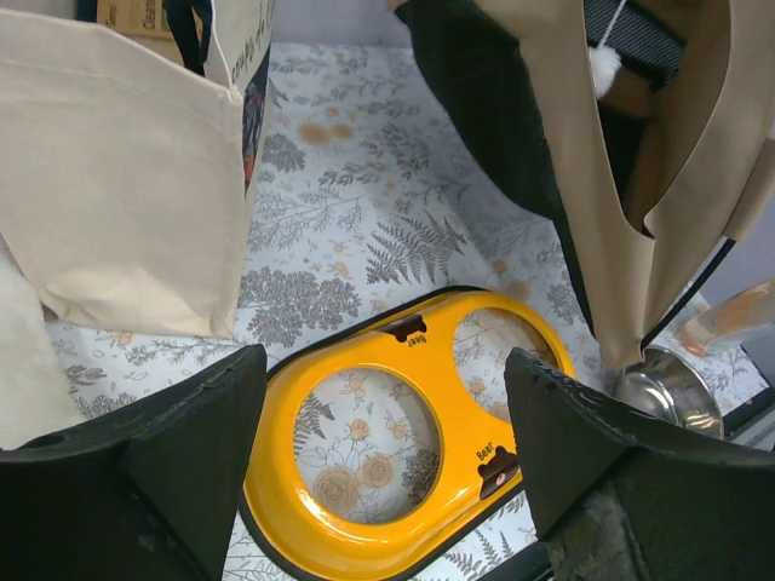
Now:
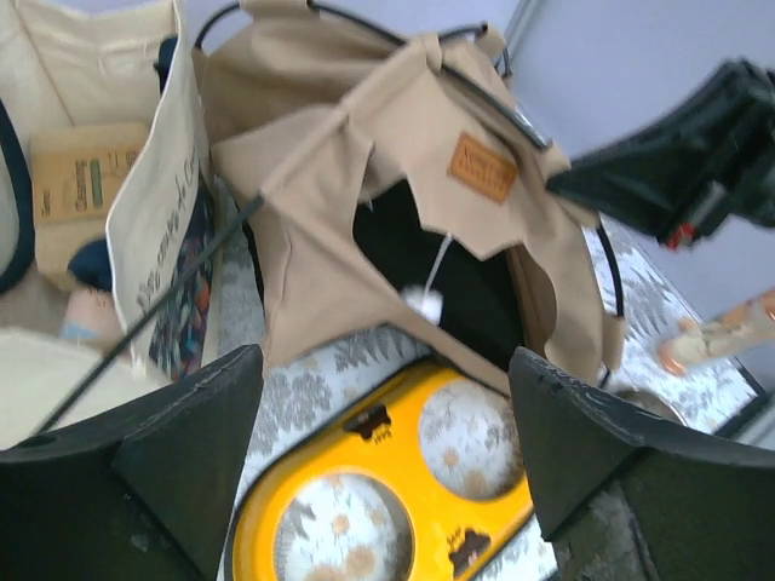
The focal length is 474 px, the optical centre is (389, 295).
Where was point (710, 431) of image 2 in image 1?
[725, 414]
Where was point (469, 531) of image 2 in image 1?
[500, 449]
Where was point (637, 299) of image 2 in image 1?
hidden
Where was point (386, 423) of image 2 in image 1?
[422, 330]
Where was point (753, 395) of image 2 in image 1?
[765, 386]
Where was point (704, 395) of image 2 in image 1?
[720, 377]
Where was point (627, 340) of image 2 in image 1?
hidden
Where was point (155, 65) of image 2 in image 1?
out of view
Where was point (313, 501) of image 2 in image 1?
[332, 401]
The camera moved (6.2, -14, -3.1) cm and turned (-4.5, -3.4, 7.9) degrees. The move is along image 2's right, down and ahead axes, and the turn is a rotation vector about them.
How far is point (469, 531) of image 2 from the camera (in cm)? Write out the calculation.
Match in image 1: (500, 449)
Lens distortion: small
Without the rotation = (500, 449) rotated by (4.5, 3.4, -7.9) degrees = (545, 393)
Disparity in y = 393 - 531 = -138 px
Pixels from centre = 393 - 295 = 98 px
Depth = (focal length × move down - pixels from centre × move ahead) / disparity = (474 × (-14) - 98 × (-3.1)) / (-138) = (-6636 - (-303.8)) / (-138) = -6332.2 / (-138) = 45.9 cm
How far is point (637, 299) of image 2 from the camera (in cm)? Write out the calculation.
Match in image 1: hidden, so can't triangulate
Estimated depth ≈ 69.9 cm
